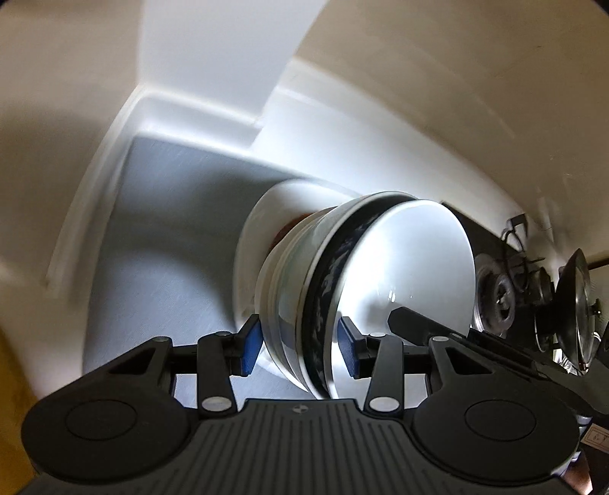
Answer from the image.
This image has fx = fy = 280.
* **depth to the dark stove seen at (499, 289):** 46 cm
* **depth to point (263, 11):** 16 cm
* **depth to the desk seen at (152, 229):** 25 cm
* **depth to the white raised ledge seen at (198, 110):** 27 cm
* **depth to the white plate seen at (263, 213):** 28 cm
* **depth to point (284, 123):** 37 cm
